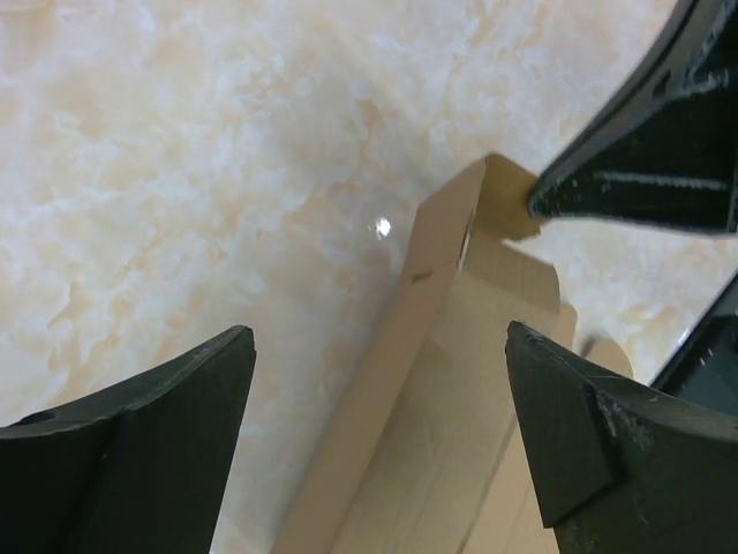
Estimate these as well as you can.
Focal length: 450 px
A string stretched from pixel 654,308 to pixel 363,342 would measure 21.9cm.
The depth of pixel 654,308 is 33.0cm.
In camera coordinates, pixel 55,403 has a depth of 24.7cm.
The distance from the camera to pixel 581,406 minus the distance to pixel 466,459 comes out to -7.8cm.
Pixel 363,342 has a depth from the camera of 28.5cm.
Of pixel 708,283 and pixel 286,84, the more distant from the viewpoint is pixel 708,283.
